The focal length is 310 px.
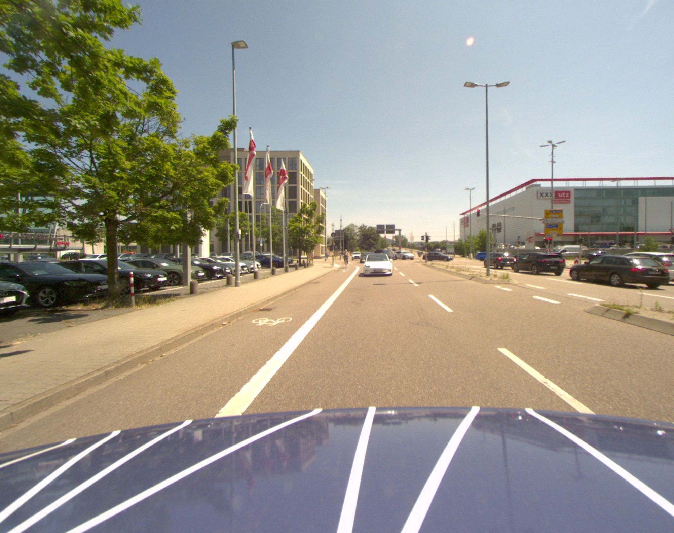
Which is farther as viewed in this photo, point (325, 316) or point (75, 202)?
point (75, 202)

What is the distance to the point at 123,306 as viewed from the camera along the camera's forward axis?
950 centimetres

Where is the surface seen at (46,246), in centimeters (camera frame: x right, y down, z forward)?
(-2214, -159, 2659)

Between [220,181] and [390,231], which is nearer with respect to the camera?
[220,181]

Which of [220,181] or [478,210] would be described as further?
[478,210]

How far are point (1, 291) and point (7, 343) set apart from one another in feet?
9.97

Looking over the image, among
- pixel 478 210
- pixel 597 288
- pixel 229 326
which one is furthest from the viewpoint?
pixel 478 210

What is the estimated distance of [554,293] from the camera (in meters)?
10.4

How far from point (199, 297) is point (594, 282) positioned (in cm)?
1849

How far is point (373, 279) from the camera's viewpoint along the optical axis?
17795 mm

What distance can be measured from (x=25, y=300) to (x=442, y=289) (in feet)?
42.0

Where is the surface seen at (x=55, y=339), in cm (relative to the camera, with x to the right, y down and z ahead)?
(-517, 134, 646)

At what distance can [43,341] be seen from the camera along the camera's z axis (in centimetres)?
632

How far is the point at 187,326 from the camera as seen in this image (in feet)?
23.6

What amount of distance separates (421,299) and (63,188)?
9685mm

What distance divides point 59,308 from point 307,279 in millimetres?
10249

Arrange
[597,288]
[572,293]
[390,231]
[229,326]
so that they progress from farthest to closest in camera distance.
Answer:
[390,231] > [597,288] > [572,293] > [229,326]

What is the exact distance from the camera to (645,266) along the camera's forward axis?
40.0 ft

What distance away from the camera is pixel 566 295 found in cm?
1010

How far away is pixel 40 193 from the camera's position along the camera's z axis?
791cm

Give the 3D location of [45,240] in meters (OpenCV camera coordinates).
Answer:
(-21.07, -2.01, 25.17)

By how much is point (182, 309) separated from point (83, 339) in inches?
117

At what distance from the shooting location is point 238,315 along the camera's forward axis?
27.5 feet
